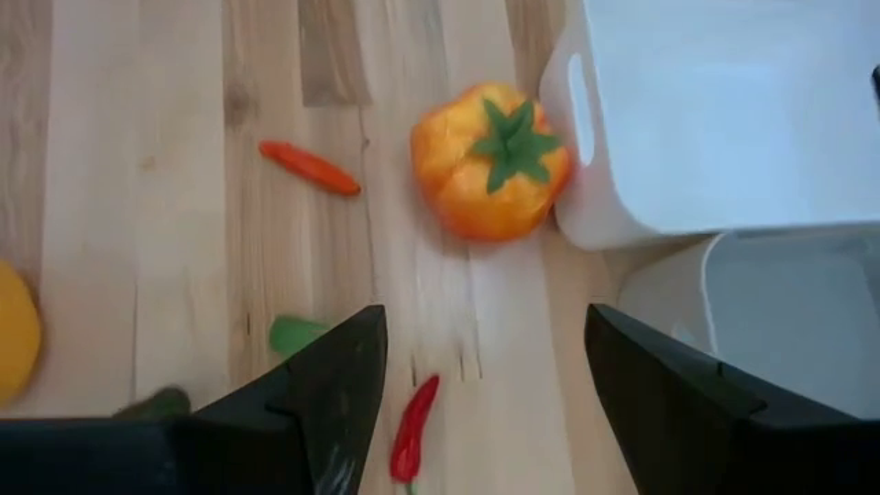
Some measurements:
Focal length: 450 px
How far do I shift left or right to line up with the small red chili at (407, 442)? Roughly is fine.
Left: 0.03 m

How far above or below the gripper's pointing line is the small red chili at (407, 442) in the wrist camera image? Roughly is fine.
Down: 0.11 m

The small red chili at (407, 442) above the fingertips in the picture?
No

